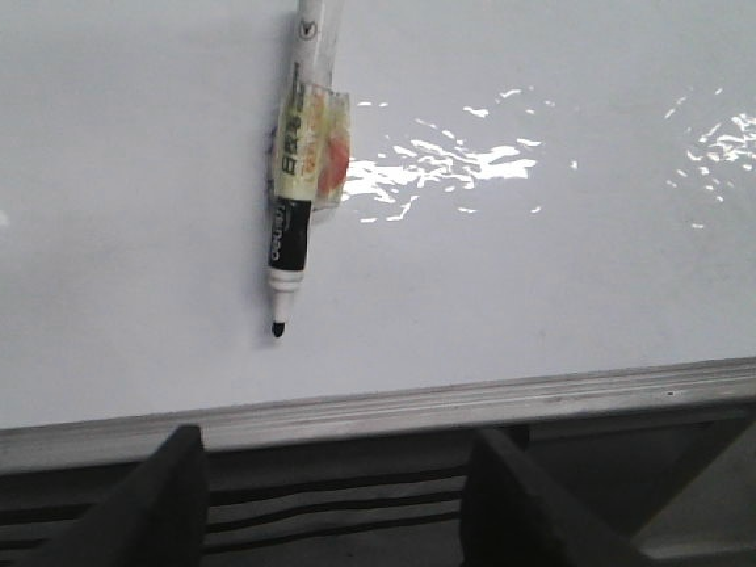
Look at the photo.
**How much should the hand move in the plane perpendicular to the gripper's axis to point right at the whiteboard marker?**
1.1 cm left, then 4.1 cm up

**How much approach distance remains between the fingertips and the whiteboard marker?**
13.4 cm

